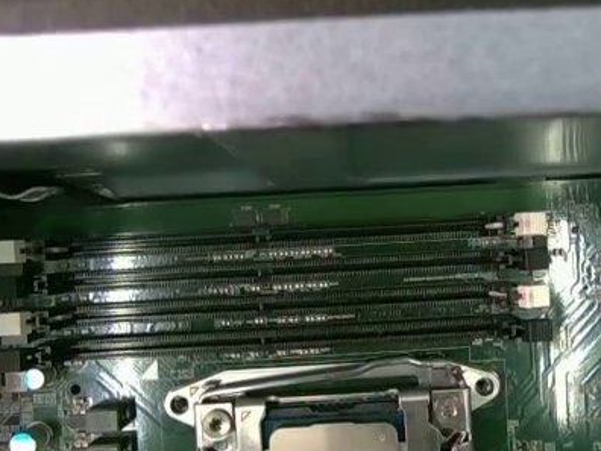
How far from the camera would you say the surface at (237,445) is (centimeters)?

Looking through the camera, the surface at (237,445) is about 18.2 cm away.

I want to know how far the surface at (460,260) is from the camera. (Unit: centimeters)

The z-distance from the camera to the surface at (460,260) is 17.9 cm.

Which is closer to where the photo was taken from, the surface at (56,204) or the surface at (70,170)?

Weighing the surface at (56,204) against the surface at (70,170) for camera distance, the nearer is the surface at (70,170).

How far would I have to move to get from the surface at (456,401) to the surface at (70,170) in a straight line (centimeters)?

Taking depth into account, the surface at (456,401) and the surface at (70,170) are 12.6 cm apart.

